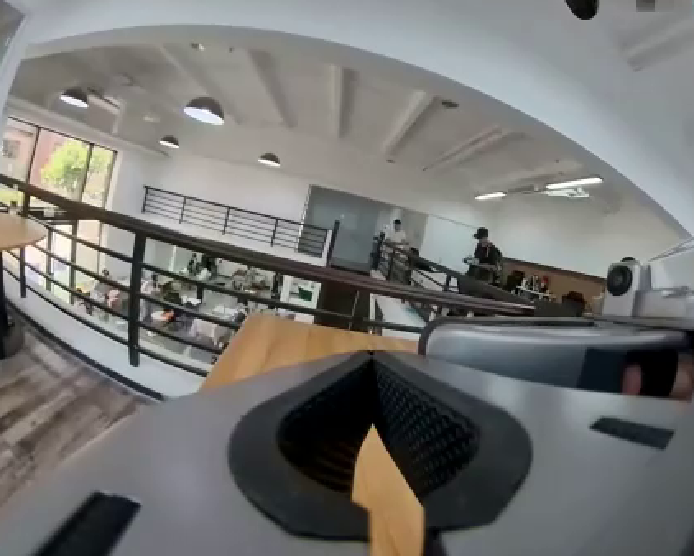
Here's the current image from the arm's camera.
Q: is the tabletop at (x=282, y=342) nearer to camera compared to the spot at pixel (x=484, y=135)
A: yes
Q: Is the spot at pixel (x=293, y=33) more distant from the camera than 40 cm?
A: yes
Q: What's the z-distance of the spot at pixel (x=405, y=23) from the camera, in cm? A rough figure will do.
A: Depth: 88 cm.
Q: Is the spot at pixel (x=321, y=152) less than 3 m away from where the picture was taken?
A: no
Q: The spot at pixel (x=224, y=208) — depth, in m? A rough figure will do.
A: The camera is 6.37 m from the spot at pixel (x=224, y=208).
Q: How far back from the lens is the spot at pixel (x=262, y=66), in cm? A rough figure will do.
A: 323 cm, roughly.
